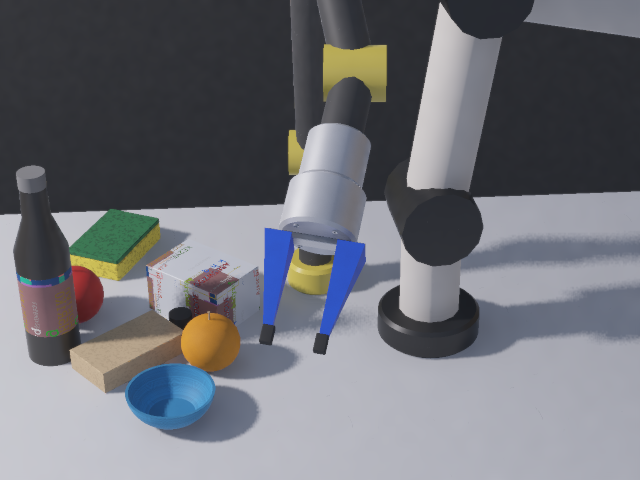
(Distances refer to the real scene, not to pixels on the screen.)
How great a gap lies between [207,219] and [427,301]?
40.7cm

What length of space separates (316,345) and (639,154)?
3.786 ft

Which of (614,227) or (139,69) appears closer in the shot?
(614,227)

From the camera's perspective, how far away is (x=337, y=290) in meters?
1.108

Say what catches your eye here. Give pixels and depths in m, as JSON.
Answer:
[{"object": "box", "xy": [127, 350], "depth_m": 1.455}, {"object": "bowl", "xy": [170, 395], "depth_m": 1.418}]

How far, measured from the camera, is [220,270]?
5.018 feet

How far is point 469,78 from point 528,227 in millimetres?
441

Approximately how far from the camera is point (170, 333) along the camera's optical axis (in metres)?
1.482

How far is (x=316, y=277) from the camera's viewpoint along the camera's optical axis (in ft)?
5.175

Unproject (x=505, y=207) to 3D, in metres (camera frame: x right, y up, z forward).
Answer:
(0.251, 0.044, 1.775)

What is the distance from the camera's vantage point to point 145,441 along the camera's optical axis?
1.361 metres

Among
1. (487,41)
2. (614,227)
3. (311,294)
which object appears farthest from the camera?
(614,227)

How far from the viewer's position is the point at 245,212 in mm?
1770

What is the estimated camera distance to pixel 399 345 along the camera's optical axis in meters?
1.483

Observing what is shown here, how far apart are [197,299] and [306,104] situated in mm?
259

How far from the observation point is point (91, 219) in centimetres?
175.8

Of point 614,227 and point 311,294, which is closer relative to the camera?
point 311,294

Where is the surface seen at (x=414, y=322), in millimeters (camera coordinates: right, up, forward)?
(107, -93, 1481)
